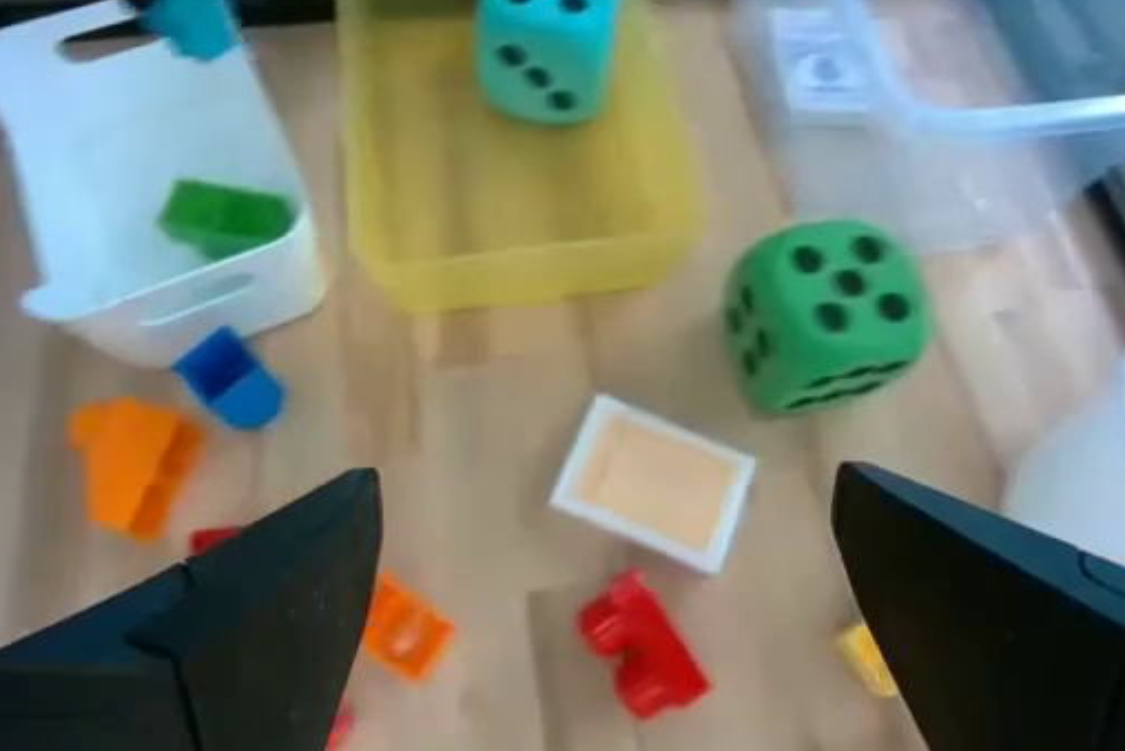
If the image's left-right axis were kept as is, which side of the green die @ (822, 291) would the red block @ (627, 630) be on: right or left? left
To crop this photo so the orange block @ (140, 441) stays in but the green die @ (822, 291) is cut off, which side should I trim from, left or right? right
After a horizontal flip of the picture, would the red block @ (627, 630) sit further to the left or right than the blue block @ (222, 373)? left
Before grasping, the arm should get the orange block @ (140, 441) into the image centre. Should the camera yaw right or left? left
